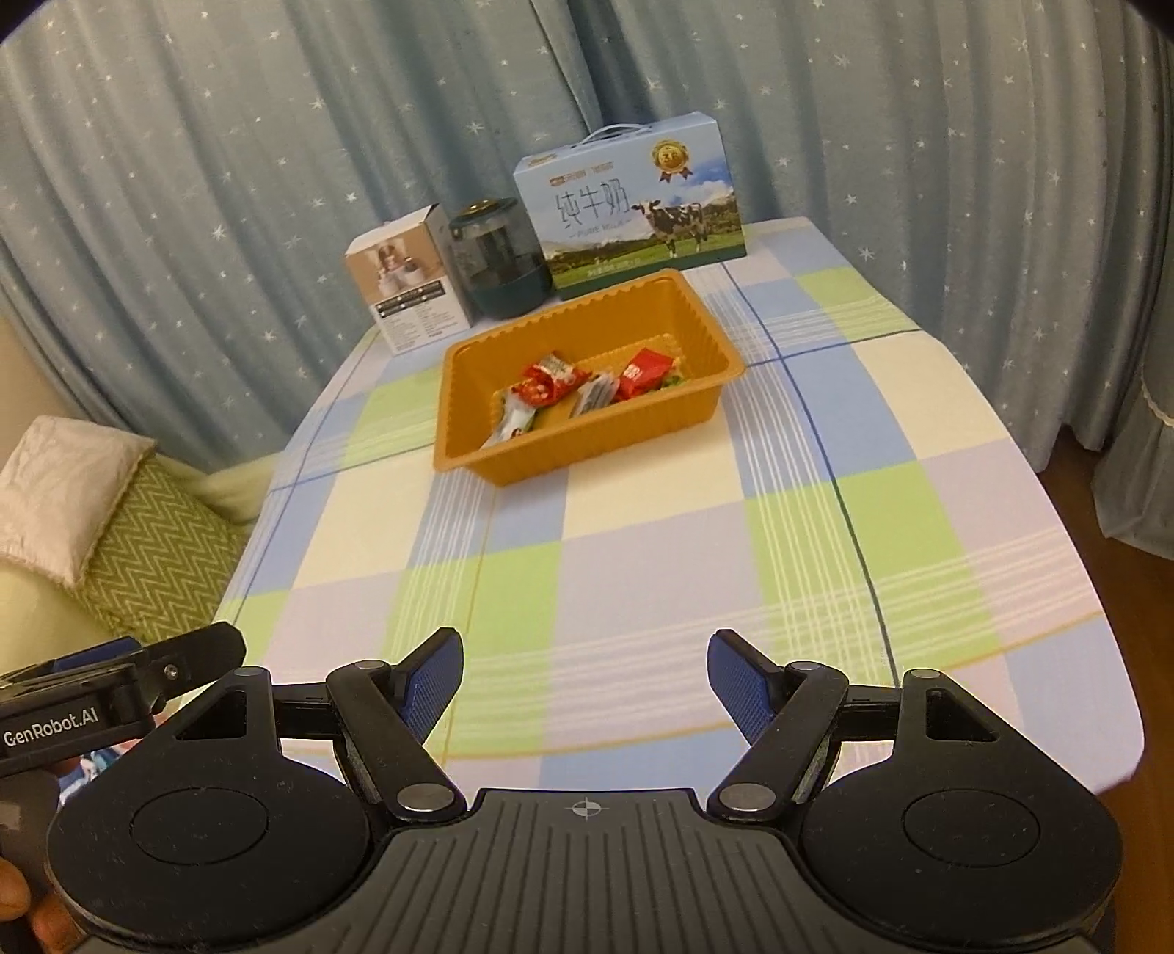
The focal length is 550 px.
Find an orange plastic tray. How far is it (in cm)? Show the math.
Position in the image: (705, 323)
Endpoints: (436, 425), (725, 334)
Size in pixels = sqrt((725 - 436)^2 + (425 - 334)^2) = 303 px
Physical size: about 27.2 cm
Distance from the camera = focal length * physical size / size in pixels = 550 * 27.2 / 303 = 49.4 cm
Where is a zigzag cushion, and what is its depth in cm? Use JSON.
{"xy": [158, 544], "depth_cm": 94.6}
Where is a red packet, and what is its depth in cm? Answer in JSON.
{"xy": [547, 382], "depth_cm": 55.2}
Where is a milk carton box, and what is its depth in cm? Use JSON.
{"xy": [632, 213], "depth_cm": 64.9}
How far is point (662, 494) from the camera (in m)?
0.438
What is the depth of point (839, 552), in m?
0.349
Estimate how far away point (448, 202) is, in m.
0.839
